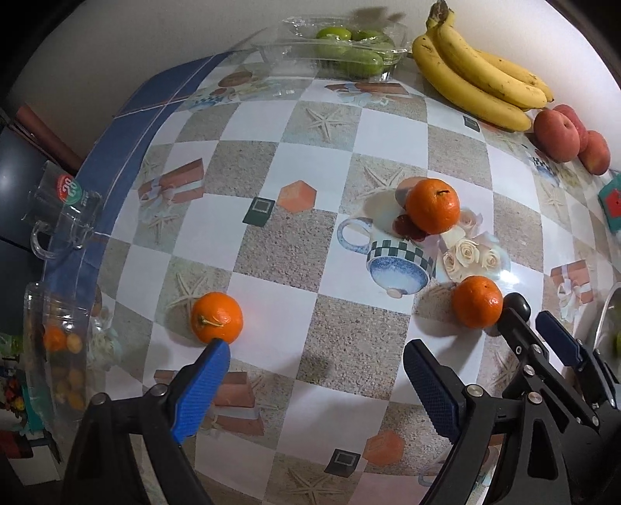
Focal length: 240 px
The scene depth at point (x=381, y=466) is 12.7 centimetres.
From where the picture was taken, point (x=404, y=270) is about 15.9 centimetres away.
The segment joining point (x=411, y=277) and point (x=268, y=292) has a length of 10.1 centimetres.
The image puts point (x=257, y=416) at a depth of 14.6 centimetres.
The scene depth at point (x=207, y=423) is 14.6 centimetres.
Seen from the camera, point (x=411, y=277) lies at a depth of 15.8 centimetres.
